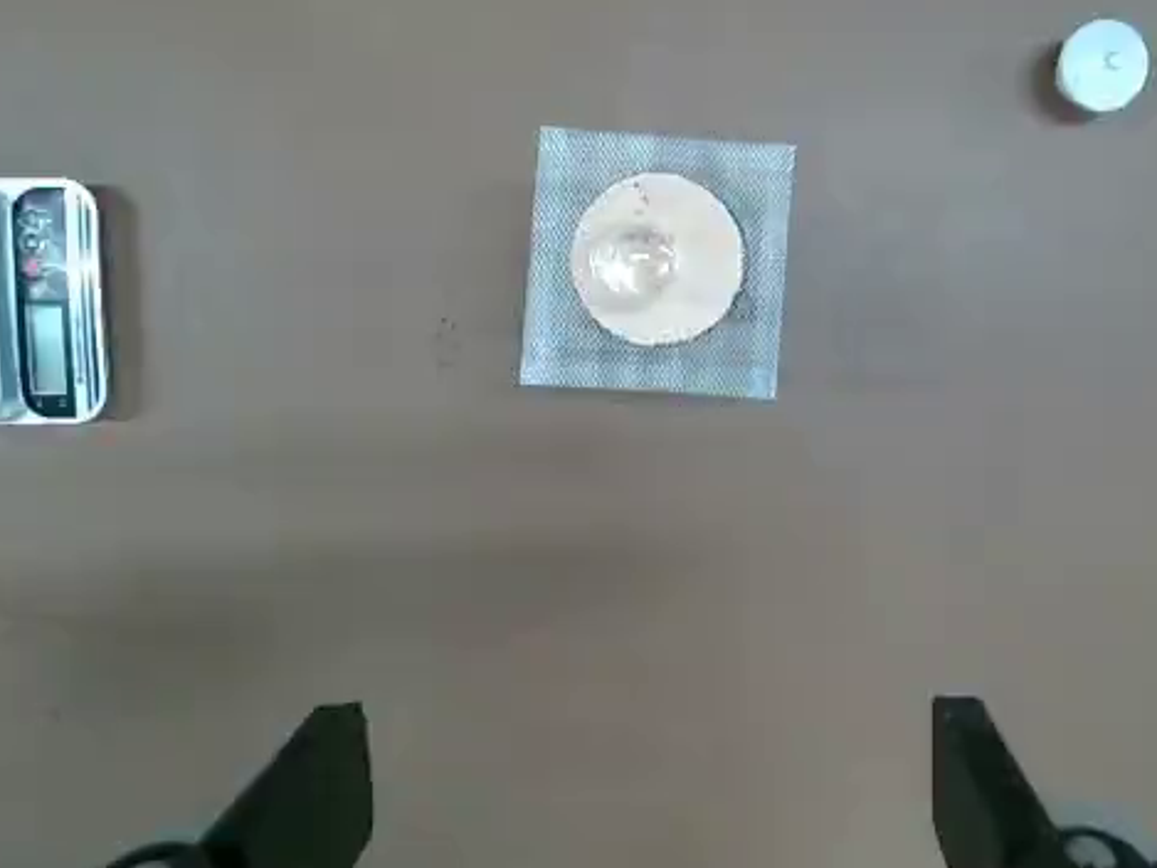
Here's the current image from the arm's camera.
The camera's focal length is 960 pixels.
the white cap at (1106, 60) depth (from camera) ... 54.5 centimetres.
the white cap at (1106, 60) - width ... 5.1 centimetres.
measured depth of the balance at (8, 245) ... 56.9 centimetres.
